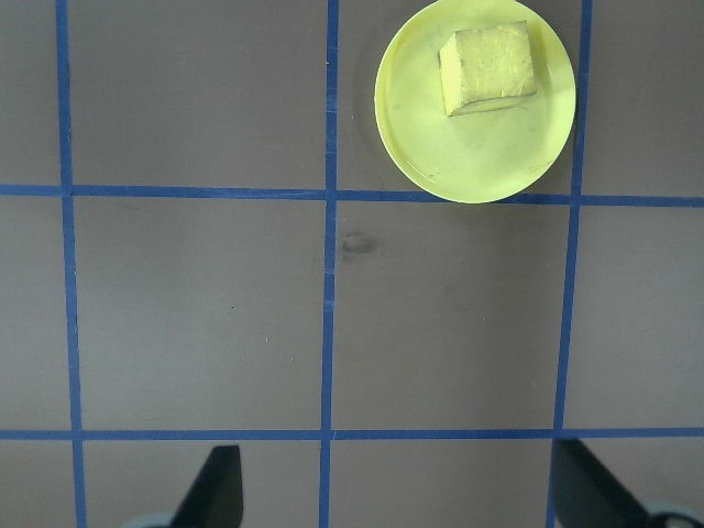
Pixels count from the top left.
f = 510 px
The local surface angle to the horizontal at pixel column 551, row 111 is 23°.
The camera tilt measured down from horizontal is 82°.
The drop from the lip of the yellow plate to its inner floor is 0.6 inches.
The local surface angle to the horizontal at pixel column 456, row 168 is 5°.
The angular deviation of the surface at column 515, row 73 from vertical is 88°.
